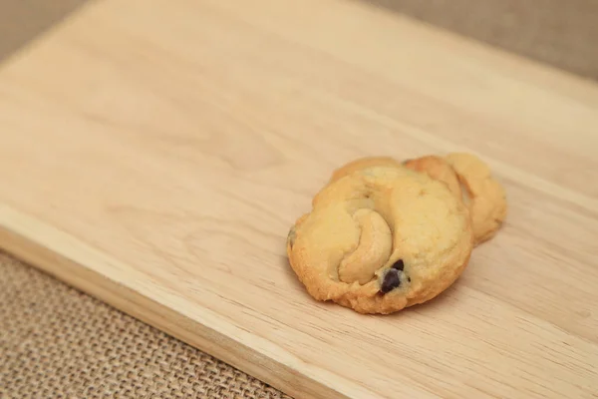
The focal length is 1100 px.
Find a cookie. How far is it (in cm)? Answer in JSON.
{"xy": [381, 239], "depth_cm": 29.4}
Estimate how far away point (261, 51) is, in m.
0.38
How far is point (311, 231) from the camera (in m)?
0.30
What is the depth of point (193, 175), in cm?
34.1
